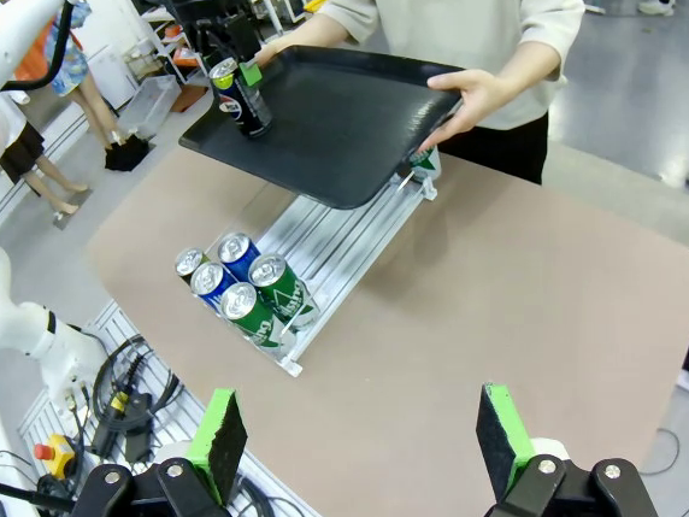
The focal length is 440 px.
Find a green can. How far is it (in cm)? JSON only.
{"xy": [288, 295], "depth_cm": 55.9}
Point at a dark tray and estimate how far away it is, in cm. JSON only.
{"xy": [352, 111], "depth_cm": 60.3}
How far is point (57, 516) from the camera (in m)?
0.681
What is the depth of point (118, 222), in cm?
95.6
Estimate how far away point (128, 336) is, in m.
0.920
